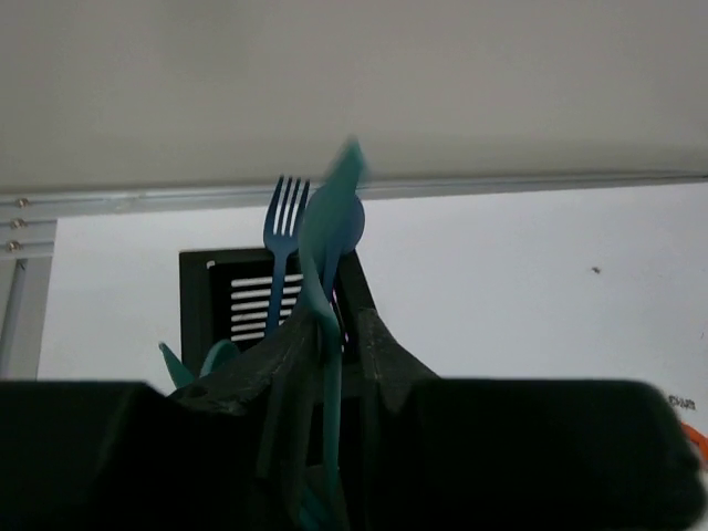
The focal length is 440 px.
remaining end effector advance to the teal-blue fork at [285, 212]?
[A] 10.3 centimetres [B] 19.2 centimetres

[A]

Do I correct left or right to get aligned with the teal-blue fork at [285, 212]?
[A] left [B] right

[A]

